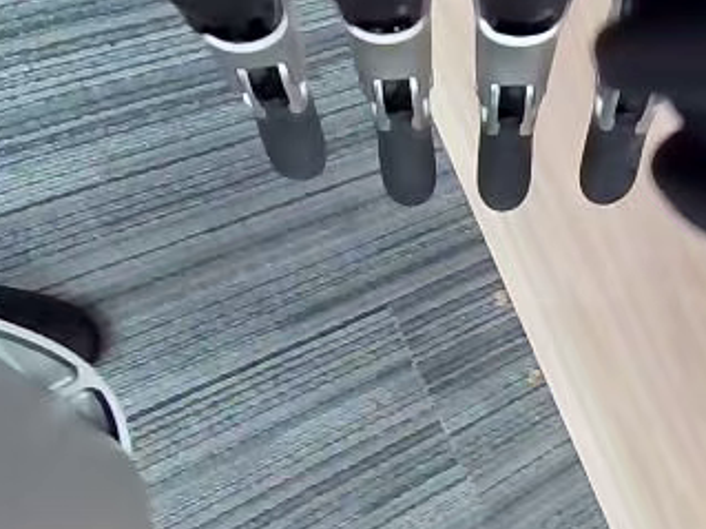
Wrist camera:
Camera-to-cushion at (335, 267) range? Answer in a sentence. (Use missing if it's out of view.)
missing
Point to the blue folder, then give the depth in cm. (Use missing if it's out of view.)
missing
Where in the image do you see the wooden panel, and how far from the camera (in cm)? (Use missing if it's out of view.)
(620, 408), 59.5 cm
